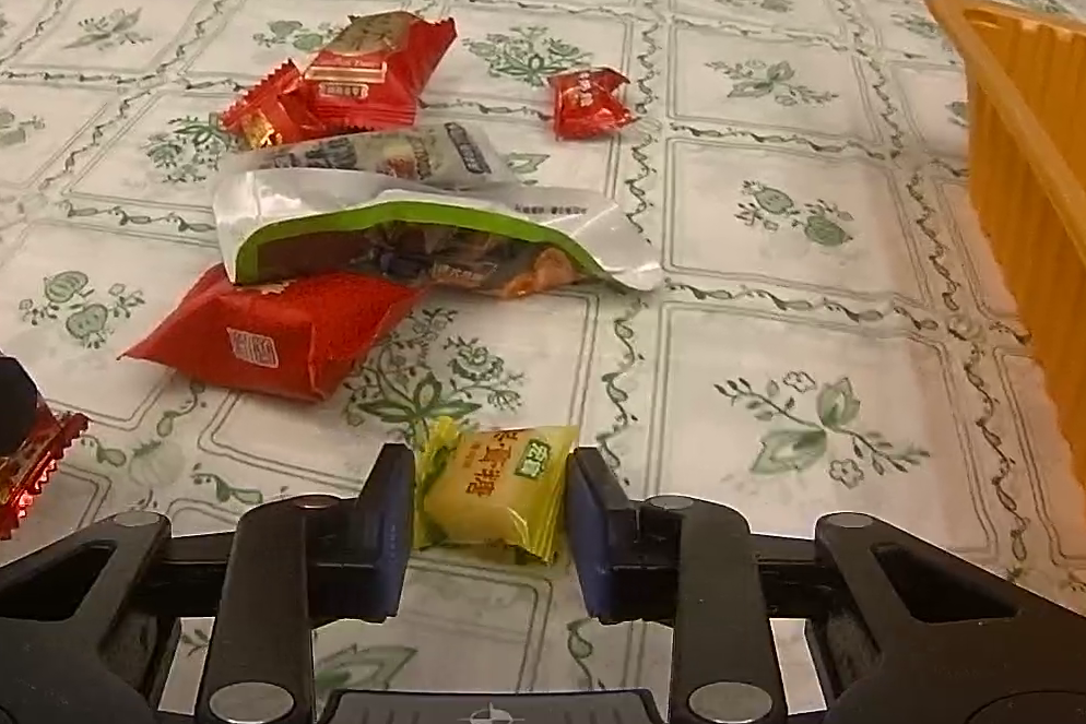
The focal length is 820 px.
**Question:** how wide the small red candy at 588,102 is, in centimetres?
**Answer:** 2.5 cm

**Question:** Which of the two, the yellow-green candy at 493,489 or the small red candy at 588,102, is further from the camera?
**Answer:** the small red candy

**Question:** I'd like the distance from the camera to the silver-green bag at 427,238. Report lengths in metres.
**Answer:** 0.194 m

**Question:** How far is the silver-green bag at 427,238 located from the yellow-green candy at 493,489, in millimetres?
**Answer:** 72 mm

